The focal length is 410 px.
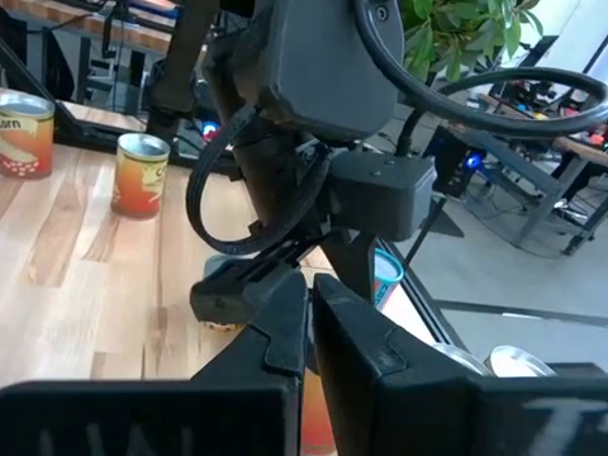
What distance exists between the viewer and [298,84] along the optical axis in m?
0.158

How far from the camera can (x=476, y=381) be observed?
37 millimetres

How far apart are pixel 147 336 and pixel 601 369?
252.8cm

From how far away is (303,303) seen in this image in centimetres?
8.6

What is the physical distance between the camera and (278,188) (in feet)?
0.788

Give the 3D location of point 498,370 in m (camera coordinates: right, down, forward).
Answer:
(0.147, 0.108, 0.322)

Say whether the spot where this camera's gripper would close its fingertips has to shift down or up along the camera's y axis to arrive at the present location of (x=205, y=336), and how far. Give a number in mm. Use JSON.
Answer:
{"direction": "down", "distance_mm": 97}

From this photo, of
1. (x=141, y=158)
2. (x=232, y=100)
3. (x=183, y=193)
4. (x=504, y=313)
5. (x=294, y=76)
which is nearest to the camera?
(x=294, y=76)

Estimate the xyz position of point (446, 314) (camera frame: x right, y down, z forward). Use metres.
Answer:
(0.724, 0.443, 2.161)

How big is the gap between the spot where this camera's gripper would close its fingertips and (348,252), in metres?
0.207

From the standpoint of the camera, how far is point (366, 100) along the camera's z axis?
6.75 inches

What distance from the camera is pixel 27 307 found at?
38.3 cm

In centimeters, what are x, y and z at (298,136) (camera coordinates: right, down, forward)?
(-0.4, -5.2, 23.2)

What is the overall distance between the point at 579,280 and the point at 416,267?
1449 millimetres

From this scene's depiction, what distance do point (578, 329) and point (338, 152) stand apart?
9.136 feet

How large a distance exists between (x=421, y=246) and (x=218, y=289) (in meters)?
2.642

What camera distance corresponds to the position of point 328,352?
3.38 inches

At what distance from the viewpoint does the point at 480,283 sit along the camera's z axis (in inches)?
101.13

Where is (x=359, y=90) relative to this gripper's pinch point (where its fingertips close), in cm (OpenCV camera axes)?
(1.9, -7.3, 5.9)

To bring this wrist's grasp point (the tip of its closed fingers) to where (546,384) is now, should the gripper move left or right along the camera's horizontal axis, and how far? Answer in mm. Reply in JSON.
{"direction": "right", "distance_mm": 18}

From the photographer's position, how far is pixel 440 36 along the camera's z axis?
0.530 meters

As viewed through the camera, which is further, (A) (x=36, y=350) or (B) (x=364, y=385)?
(A) (x=36, y=350)

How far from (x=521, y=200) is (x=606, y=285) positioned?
2.745 ft

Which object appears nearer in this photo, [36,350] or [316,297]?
[316,297]

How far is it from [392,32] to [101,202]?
0.509 meters

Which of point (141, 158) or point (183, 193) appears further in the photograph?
point (183, 193)

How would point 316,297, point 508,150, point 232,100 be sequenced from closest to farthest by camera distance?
1. point 316,297
2. point 232,100
3. point 508,150
